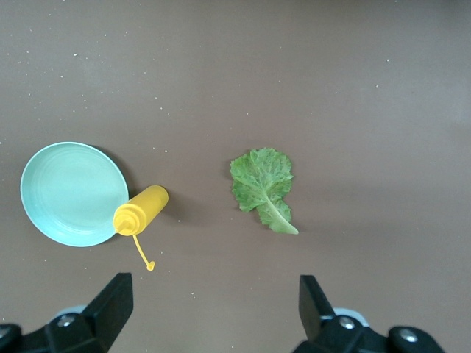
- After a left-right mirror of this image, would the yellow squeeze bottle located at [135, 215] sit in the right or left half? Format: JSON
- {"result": "right"}
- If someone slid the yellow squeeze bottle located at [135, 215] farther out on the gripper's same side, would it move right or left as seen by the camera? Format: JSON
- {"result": "left"}
